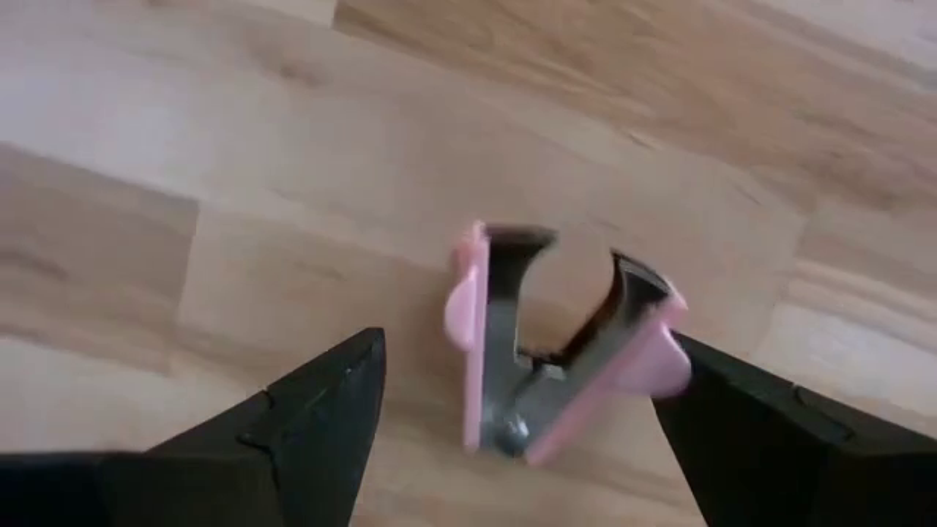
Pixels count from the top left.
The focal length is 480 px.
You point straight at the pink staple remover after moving 0.2 cm to the right and 1.0 cm down.
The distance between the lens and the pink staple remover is 10.9 cm.
